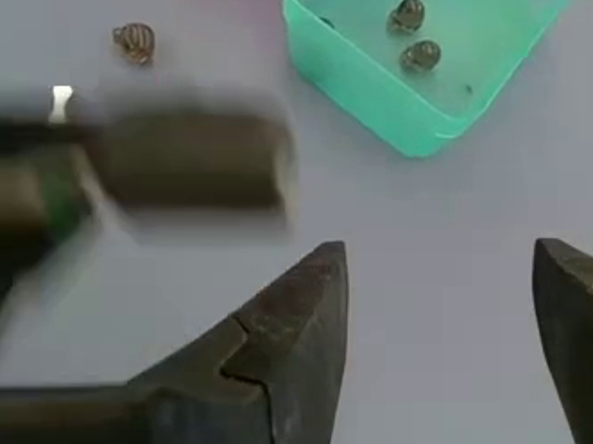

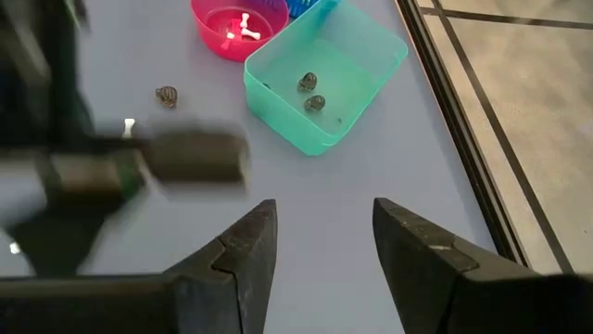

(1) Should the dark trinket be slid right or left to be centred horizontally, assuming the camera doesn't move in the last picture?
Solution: right
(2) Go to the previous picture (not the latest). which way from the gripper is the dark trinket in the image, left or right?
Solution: left
